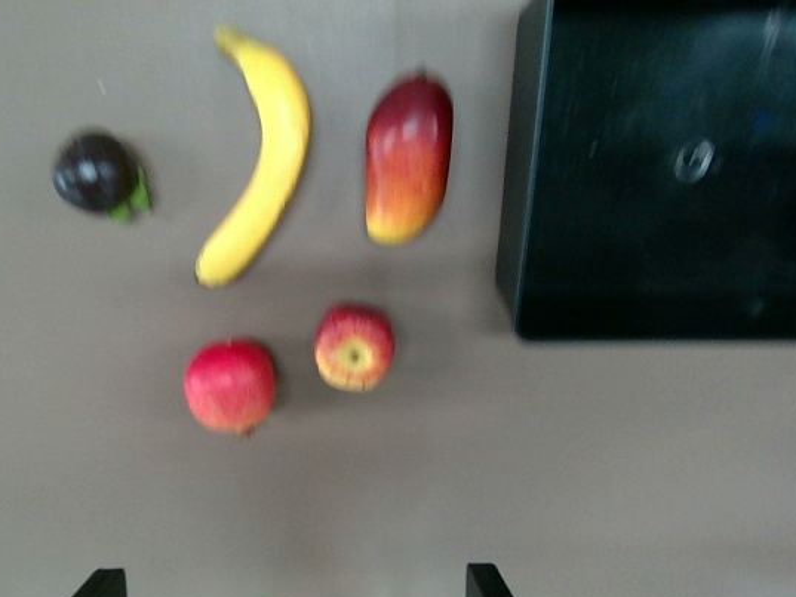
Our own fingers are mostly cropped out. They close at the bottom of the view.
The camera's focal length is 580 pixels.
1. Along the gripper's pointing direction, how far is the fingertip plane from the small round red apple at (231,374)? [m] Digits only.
0.305
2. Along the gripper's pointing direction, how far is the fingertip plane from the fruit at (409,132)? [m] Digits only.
0.251
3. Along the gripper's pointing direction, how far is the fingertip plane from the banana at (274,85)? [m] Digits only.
0.272
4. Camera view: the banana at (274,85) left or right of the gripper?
left
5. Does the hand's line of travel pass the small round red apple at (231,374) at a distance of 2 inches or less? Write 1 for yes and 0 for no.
0
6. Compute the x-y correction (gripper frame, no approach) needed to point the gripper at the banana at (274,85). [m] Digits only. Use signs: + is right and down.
[-0.035, -0.240]
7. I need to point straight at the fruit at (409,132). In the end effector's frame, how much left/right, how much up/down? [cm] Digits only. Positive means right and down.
[6.1, -20.0]
